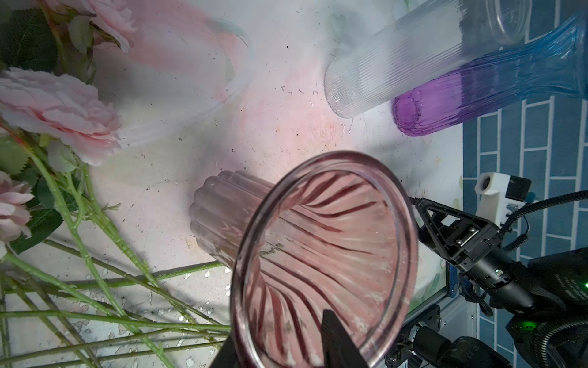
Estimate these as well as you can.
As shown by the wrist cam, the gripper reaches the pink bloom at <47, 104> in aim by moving up.
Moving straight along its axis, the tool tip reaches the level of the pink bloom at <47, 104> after 9.0 centimetres.
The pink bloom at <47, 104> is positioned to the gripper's left.
